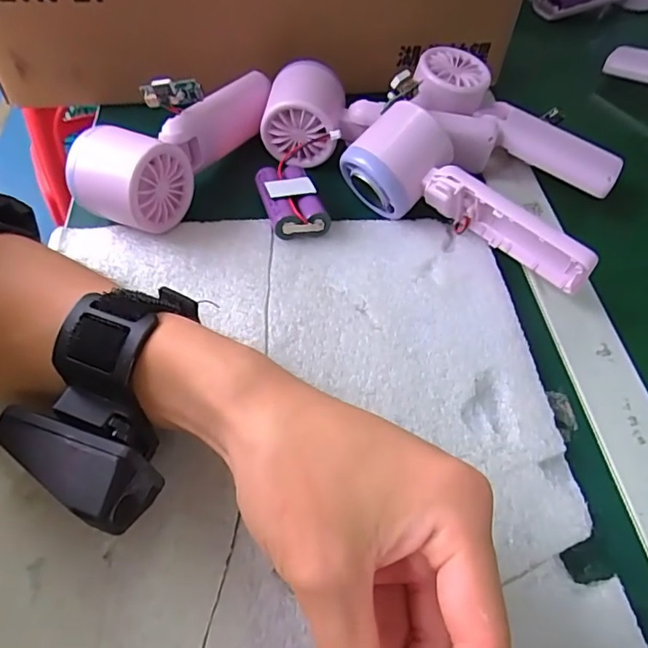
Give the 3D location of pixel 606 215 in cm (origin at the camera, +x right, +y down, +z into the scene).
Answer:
(28.9, -11.1, 52.3)

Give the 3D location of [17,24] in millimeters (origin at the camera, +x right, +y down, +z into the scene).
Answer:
(-216, -211, 360)

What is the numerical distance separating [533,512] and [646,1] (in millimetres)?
642

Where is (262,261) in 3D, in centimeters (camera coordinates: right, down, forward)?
(-3.8, -3.8, 31.5)

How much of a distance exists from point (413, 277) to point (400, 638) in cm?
19.3

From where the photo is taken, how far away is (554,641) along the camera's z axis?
20.3 centimetres

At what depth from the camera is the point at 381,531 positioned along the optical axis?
6.04 inches

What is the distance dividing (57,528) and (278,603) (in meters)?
0.10

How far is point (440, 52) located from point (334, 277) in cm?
20.4

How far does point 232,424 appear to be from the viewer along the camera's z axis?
17.3cm

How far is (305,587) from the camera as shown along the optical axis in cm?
14.9

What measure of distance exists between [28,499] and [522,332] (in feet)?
0.87

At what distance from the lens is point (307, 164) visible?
382 mm

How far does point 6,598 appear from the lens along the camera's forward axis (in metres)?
0.20

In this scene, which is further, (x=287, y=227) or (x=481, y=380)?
(x=287, y=227)

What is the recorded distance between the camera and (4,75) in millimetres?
393

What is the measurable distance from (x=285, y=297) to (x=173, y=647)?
0.580 feet

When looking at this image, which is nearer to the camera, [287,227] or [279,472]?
[279,472]

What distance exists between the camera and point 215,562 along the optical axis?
0.22 metres

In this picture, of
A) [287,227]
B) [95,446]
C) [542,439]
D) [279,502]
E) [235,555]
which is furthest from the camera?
[287,227]

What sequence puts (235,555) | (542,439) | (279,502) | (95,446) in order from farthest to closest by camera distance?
(542,439), (235,555), (95,446), (279,502)

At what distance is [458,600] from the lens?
0.14 meters

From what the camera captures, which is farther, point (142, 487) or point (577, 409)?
point (577, 409)
